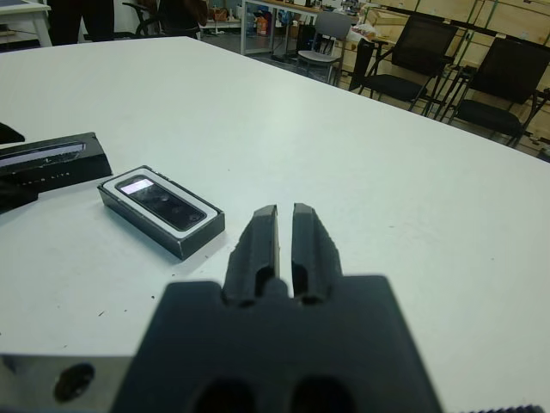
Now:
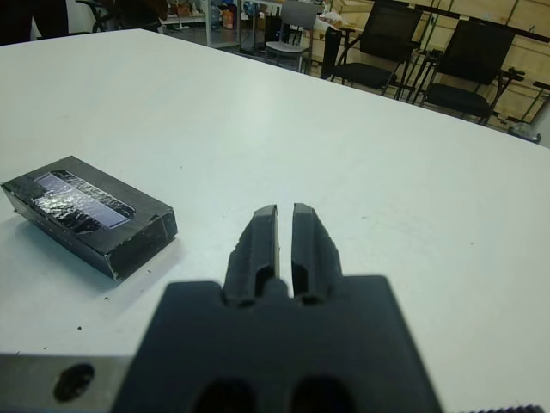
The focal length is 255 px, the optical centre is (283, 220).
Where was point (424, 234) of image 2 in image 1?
[447, 247]
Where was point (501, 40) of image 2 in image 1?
[537, 59]
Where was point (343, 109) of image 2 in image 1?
[374, 124]
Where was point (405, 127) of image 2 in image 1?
[434, 145]
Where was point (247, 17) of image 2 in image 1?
[280, 25]
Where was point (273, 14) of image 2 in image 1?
[307, 23]
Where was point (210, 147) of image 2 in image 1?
[253, 153]
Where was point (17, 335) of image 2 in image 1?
[102, 298]
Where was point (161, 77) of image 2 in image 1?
[208, 86]
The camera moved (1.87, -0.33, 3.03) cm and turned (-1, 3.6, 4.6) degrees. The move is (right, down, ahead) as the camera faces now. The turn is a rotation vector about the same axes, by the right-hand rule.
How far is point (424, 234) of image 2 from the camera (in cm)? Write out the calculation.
Match in image 1: (447, 247)
Lens distortion: small
With the camera's turn undone = (447, 247) rotated by (1, -3.6, -4.6) degrees = (426, 229)
Disparity in y = 229 - 234 = -5 px, too small to triangulate
Estimated depth ~ 24.2 cm
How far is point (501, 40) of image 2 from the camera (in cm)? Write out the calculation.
Match in image 1: (537, 59)
Lens distortion: too large to triangulate
Estimated depth ~ 173.1 cm
